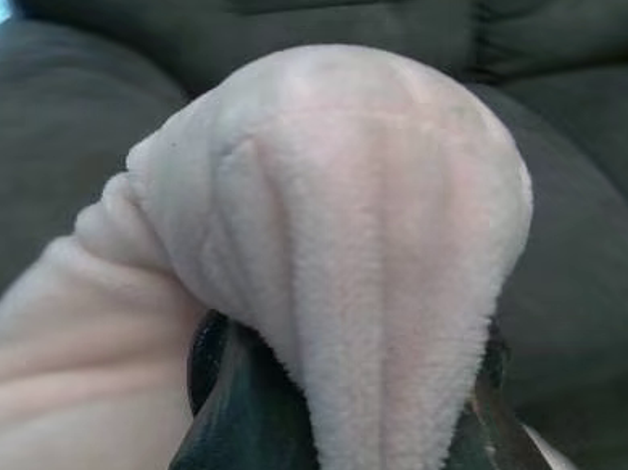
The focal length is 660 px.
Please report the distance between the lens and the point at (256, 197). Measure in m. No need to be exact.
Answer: approx. 0.06 m
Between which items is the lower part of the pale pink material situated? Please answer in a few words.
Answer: Between the dark gripper jaws
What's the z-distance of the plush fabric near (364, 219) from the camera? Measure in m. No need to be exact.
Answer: approx. 0.06 m
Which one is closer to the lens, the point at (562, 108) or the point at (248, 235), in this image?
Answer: the point at (248, 235)
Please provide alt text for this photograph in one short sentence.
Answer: A soft, pale pink fabric is bunched up between dark gripper jaws in front of grey upholstery.
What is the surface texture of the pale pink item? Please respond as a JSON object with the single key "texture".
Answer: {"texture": "fuzzy"}
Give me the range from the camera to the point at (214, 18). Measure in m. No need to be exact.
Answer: approx. 0.89 m
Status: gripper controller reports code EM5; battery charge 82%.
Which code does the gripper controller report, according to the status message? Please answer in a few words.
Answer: EM5
